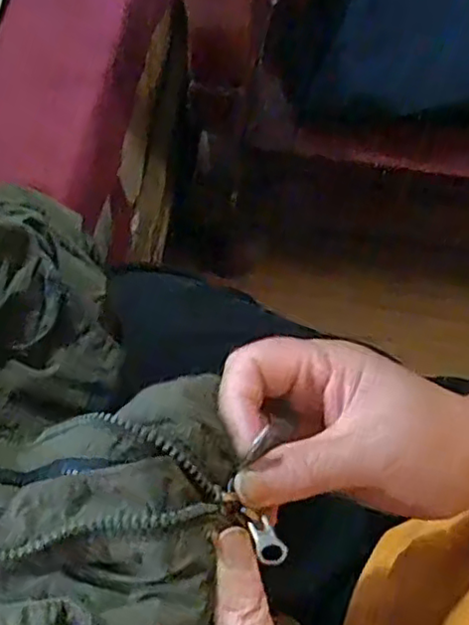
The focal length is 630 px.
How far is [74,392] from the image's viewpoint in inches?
13.36

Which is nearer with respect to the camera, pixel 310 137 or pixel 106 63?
pixel 106 63

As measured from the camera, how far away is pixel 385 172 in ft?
2.059

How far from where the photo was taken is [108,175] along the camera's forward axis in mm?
529

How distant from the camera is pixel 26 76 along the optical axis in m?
0.482

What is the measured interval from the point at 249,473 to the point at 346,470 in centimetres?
4.0

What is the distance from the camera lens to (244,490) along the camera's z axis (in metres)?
0.252

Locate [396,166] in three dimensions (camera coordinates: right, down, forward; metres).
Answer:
(0.152, -0.140, 0.618)

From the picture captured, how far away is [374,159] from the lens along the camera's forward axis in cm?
61.5

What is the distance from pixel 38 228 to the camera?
357 mm

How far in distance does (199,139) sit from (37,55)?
196 mm

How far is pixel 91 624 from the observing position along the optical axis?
21.8 cm

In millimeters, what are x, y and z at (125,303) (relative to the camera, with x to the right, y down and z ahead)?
(-73, -6, 411)

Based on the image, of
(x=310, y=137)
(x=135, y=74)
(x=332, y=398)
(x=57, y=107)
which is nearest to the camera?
(x=332, y=398)

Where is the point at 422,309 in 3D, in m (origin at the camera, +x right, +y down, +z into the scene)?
(0.252, -0.005, 0.890)

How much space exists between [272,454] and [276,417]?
0.025 metres

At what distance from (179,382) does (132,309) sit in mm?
133

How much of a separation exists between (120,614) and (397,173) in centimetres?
51.0

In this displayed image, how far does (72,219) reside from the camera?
414 mm

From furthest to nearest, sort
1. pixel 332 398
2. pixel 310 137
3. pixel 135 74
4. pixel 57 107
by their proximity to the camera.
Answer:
pixel 310 137 → pixel 135 74 → pixel 57 107 → pixel 332 398

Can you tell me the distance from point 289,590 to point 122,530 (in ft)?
0.835

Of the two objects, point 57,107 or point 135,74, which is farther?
point 135,74
